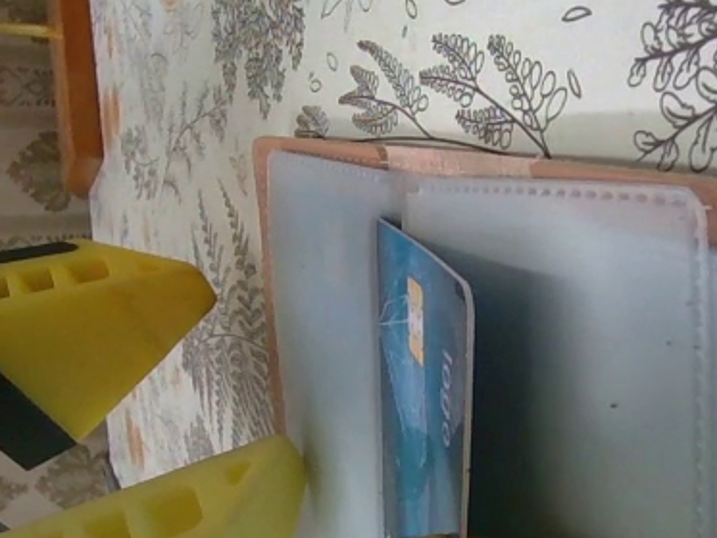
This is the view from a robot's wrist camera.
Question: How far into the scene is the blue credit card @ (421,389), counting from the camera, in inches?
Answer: 4.3

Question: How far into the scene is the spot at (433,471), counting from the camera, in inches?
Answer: 4.2

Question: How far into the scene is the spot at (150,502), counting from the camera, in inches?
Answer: 5.8

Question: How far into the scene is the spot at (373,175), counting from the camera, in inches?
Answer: 5.1

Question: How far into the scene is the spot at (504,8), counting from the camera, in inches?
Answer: 4.0

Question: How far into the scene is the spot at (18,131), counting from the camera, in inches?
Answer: 26.5

